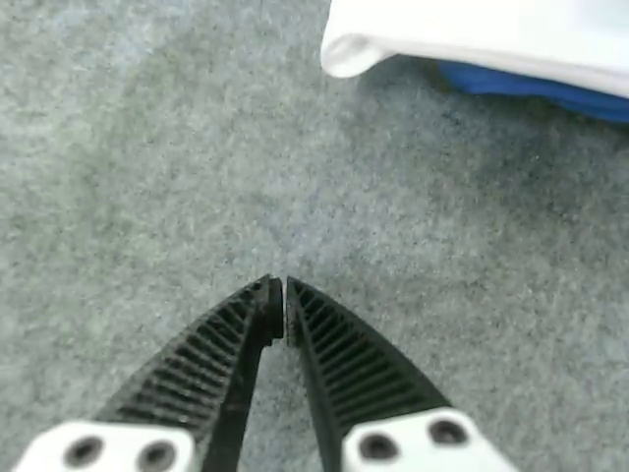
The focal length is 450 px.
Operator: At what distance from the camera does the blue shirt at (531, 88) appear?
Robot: about 122 mm
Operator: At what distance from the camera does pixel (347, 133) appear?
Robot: about 144 mm
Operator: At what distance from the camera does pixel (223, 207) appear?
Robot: about 137 mm
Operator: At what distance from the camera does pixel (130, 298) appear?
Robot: about 132 mm
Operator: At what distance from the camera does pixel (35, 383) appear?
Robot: about 126 mm
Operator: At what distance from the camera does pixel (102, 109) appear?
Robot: about 134 mm
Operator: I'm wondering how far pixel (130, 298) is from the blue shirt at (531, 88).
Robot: about 127 mm
